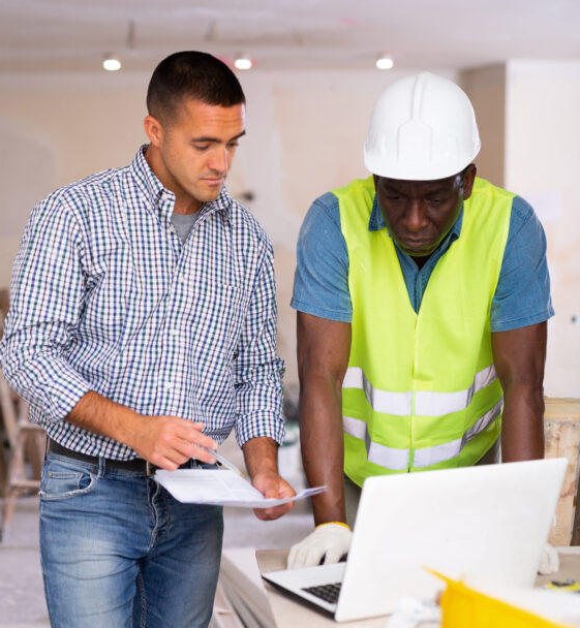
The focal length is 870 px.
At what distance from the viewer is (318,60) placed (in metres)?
5.90

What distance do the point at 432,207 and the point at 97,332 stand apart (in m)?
0.63

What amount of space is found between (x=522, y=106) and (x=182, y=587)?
514 centimetres

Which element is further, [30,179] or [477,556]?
[30,179]

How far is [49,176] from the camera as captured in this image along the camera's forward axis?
20.3 feet

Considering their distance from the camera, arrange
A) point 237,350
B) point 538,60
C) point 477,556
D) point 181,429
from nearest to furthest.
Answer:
point 477,556 → point 181,429 → point 237,350 → point 538,60

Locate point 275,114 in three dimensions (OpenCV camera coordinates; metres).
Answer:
(-0.10, -1.43, 6.28)

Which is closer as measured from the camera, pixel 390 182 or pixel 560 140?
pixel 390 182

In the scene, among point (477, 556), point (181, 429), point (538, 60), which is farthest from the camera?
point (538, 60)

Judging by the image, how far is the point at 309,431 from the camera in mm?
1639

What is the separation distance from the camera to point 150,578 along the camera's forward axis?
1.69m

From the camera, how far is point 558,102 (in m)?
6.12

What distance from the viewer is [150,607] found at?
5.60ft

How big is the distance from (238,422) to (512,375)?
0.54 metres

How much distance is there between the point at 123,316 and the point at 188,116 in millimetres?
372

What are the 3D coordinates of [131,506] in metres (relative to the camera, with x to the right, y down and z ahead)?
(-0.29, 0.35, 1.57)

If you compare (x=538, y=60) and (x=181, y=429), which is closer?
(x=181, y=429)

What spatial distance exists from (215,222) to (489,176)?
16.1 feet

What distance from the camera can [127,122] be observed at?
20.2ft

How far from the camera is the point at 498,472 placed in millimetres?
1112

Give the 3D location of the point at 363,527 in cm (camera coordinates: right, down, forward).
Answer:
(9, 26, 106)

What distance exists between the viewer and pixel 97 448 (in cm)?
155

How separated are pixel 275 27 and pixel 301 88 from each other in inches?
55.8
